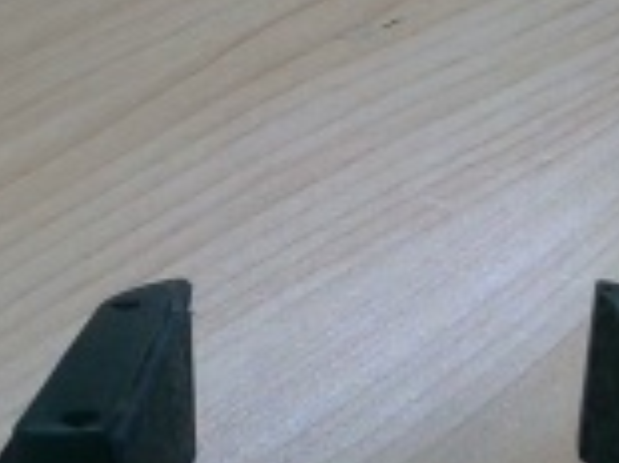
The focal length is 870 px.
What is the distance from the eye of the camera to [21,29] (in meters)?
0.235

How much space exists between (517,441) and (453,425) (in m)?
0.012

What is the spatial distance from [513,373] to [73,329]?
8.8cm

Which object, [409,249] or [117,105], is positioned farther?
[117,105]

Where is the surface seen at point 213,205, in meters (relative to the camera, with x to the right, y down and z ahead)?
(-0.022, -0.006, 0.196)

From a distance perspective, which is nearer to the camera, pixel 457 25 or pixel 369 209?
pixel 369 209

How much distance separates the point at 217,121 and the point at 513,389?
9.6 centimetres

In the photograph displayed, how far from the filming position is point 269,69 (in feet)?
0.736

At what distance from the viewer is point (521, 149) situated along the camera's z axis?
0.207 metres

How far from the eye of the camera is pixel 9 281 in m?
0.183

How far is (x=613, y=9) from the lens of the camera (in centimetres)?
24.0

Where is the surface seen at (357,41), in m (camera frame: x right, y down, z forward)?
(0.013, -0.049, 0.232)

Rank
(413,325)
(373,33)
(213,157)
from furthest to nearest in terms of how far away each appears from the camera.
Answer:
(373,33), (213,157), (413,325)

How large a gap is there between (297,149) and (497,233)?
51 mm

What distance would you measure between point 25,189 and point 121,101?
3.4 centimetres

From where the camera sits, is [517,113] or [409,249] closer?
[409,249]

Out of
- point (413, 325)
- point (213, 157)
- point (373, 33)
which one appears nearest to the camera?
point (413, 325)

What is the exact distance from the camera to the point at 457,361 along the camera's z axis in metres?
0.171

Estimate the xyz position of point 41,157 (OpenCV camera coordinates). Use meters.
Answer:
(-0.063, -0.017, 0.205)

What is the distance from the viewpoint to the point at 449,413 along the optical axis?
16.3 cm

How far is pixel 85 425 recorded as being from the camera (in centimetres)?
7.3

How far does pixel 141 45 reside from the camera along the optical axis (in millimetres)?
230

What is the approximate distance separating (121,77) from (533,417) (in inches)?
5.16
